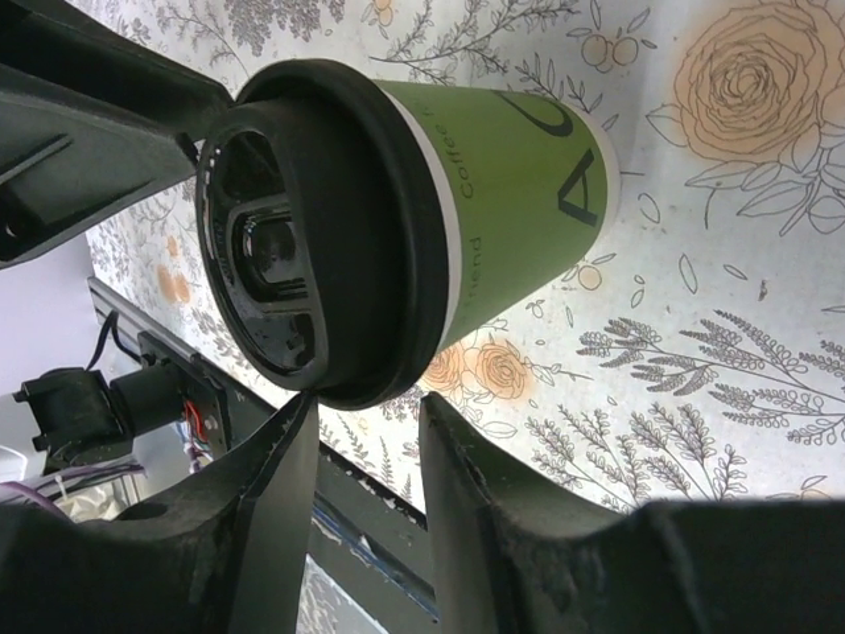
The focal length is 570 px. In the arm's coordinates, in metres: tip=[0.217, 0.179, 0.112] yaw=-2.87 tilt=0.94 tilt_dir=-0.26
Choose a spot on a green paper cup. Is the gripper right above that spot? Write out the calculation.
Green paper cup: at (402, 201)
Spot straight below the gripper: (592, 288)
Error right in the image ≈ 0.015 m (as if seen from straight overhead; perspective puts the point's pixel left of the landing spot)
Error up in the image ≈ 0.054 m
Image right, in the arm's axes = (cos(yaw), sin(yaw)) = (cos(-2.87), sin(-2.87)) = (-0.963, -0.268)
Image up, in the arm's axes = (-sin(yaw), cos(yaw)) = (0.268, -0.963)
Move = error right × image right + error up × image up = 0.015 × (-0.963, -0.268) + 0.054 × (0.268, -0.963) = (0.000, -0.056) m
Target = tip + move = (0.217, 0.179) + (0.000, -0.056) = (0.217, 0.123) m
Length of the move = √(0.000² + (-0.056)²) = 0.056 m
Lined up (within 0.02 m)? 0.056 ≥ 0.02, so no
